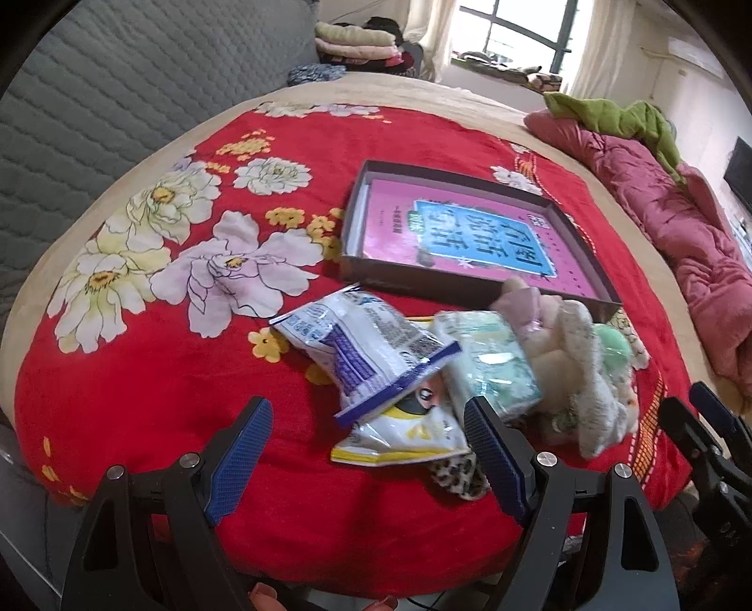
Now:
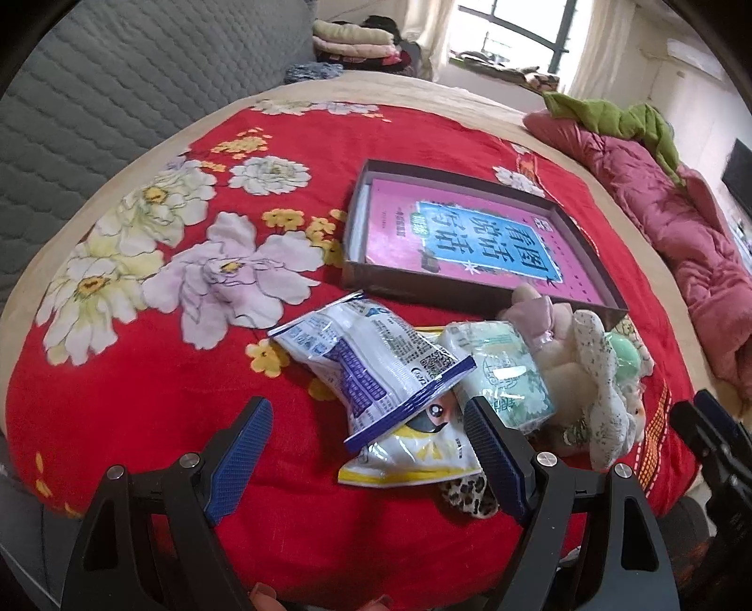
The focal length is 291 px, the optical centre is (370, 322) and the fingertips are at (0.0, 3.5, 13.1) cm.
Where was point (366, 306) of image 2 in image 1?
[360, 296]
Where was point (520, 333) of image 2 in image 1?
[509, 323]
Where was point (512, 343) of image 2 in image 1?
[500, 331]
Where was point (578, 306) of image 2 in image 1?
[568, 297]
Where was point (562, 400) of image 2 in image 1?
[549, 387]
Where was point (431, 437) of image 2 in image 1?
[420, 418]
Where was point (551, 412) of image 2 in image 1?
[537, 398]
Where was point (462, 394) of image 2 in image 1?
[450, 379]
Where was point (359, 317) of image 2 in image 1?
[353, 305]
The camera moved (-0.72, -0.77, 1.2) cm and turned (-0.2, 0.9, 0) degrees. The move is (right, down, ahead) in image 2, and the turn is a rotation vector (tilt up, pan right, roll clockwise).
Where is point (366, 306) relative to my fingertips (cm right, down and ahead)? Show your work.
Match in image 1: (360, 296)
Lens distortion: small
Corrected for the turn = (360, 296) rotated by (0.2, -0.9, 0) degrees = (355, 295)
Parallax in x = 355 - 366 = -11 px
Pixels from centre = 355 - 370 = -15 px
Depth = (focal length * move right - pixels from centre * move ahead) / parallax = (291 * (-0.72) - (-15) * 1.2) / (-11) = (-209.52 - (-18)) / (-11) = -191.52 / (-11) = 17.4 cm
Right of the camera = (x - centre x) * depth / focal length = (366 - 370) * 17.4 / 291 = -0.2 cm
Down from the camera = (y - centre y) * depth / focal length = (306 - 322) * 17.4 / 291 = -1.0 cm
From the fingertips = (right, down, depth) - fingertips = (-0.2, -1.0, 17.4) - (0.0, 3.5, 13.1) = (-0.2, -4.5, 4.3) cm
Is that point where the fingertips would close? no
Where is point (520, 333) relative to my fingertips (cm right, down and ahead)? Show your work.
Match in image 1: (509, 323)
Lens distortion: too large to triangulate
Depth by eye ~ 17.9 cm
Right of the camera ~ 10.2 cm
Down from the camera ~ 0.8 cm
From the fingertips = (right, down, depth) - fingertips = (10.2, 0.8, 17.9) - (0.0, 3.5, 13.1) = (10.2, -2.7, 4.8) cm
Is that point where the fingertips would close? no
